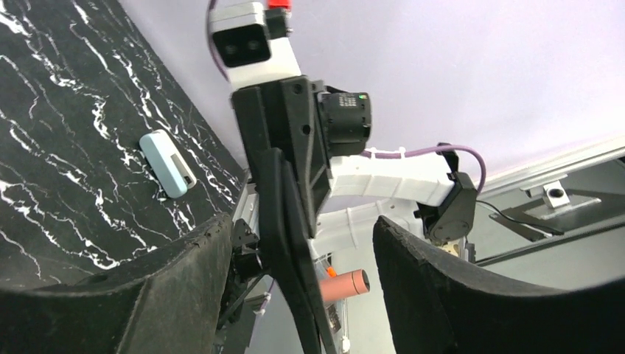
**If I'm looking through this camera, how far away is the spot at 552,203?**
approximately 0.746 m

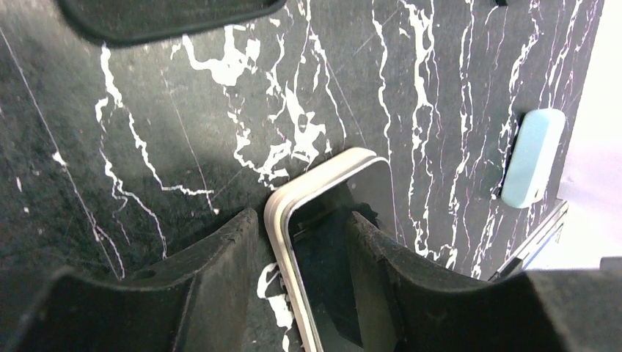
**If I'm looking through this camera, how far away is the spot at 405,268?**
approximately 0.079 m

